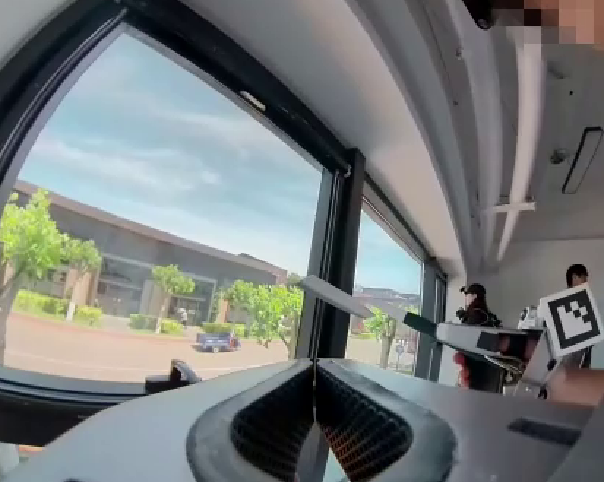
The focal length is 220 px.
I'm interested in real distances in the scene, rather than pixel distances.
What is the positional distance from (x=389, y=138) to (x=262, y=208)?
54.0 centimetres

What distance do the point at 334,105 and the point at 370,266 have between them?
31.05 inches

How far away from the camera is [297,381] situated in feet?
0.294

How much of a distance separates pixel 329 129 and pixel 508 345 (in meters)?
0.823

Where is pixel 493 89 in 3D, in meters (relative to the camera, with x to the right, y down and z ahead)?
(0.714, -0.590, 0.579)

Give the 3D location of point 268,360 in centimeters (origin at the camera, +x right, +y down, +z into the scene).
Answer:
(-10.4, 35.9, 61.3)

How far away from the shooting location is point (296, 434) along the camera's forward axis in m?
0.083

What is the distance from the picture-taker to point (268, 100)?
533 millimetres

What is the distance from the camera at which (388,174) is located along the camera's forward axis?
3.187ft

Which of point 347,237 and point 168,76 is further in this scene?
point 347,237

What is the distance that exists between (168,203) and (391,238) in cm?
121.7

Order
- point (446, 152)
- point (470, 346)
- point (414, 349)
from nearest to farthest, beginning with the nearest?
point (470, 346) < point (446, 152) < point (414, 349)

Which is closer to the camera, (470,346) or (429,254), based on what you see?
(470,346)

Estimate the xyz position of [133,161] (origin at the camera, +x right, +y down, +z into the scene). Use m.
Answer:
(-0.363, -0.174, 0.405)

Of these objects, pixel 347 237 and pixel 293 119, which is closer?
pixel 293 119

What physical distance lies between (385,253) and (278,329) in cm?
85.6

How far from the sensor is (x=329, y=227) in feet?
2.456

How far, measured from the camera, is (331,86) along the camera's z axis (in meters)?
0.604

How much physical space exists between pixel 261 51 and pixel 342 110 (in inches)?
12.47

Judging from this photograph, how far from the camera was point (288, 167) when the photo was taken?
2.420ft

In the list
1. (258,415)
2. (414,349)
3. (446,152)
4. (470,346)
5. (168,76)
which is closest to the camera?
(258,415)

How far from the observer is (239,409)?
6.0 cm

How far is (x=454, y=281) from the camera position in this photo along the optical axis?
255.7 cm
